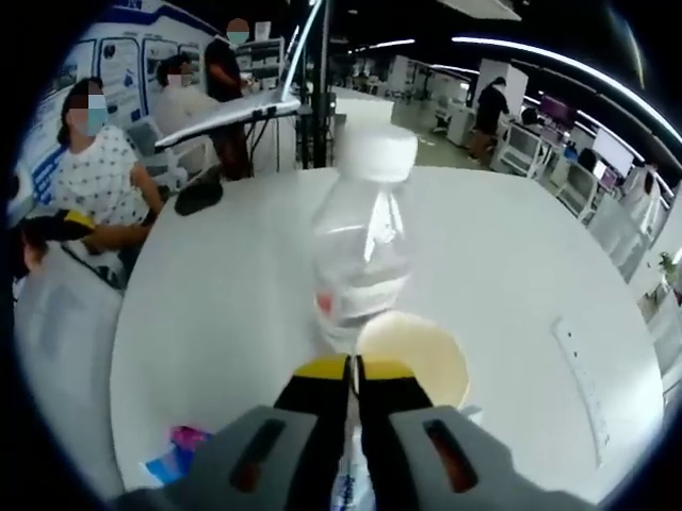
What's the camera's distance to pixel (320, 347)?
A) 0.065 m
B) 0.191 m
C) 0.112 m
B
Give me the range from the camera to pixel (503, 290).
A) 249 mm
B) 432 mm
A
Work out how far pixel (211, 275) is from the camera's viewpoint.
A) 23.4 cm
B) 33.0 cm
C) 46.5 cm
A
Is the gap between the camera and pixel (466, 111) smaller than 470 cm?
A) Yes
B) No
A
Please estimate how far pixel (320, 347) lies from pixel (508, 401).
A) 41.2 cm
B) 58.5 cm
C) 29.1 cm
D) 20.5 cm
D
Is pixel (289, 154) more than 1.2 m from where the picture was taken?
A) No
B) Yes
B
